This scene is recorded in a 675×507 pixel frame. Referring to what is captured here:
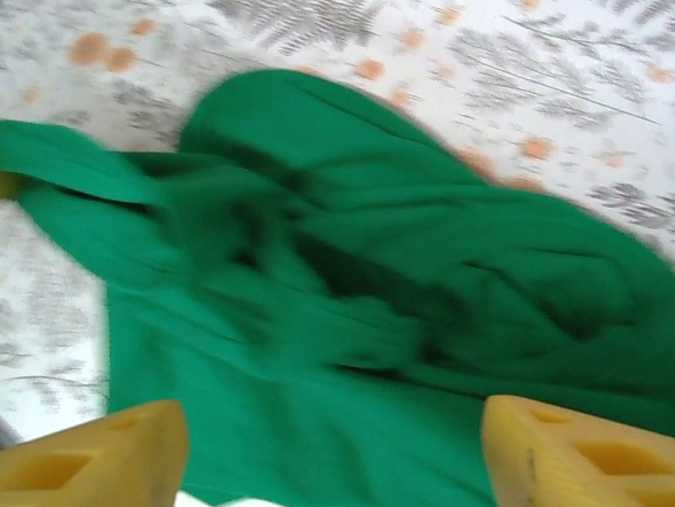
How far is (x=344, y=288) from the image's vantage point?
0.256m

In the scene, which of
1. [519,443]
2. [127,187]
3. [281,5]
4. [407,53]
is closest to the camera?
[519,443]

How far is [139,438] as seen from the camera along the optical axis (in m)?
0.074

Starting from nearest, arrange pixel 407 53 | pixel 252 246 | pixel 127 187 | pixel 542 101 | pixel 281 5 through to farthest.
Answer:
pixel 127 187 → pixel 252 246 → pixel 542 101 → pixel 407 53 → pixel 281 5

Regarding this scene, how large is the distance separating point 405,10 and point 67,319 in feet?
1.165

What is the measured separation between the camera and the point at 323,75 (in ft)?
1.163

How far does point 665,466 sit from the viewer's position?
0.214 feet

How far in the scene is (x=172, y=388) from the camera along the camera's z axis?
244mm

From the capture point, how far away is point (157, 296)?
0.212 m

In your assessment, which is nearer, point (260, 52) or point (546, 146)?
point (546, 146)

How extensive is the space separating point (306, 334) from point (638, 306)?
176 mm

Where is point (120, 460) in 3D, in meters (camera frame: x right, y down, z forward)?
(-0.033, 0.031, 0.067)

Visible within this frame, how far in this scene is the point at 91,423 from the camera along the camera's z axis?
0.079 m

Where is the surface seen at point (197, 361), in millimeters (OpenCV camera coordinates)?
(-75, 58, 240)

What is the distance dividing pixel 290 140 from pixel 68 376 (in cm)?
22.2

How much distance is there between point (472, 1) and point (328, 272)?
0.261m

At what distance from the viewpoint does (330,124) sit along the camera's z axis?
0.280m

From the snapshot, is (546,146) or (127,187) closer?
(127,187)

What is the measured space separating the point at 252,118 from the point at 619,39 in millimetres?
273

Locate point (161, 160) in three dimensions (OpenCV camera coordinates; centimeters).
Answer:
(-10.2, -5.4, 25.6)

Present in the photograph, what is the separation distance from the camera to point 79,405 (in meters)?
0.296

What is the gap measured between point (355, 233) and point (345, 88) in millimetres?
111

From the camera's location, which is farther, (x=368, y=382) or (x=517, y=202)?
(x=517, y=202)
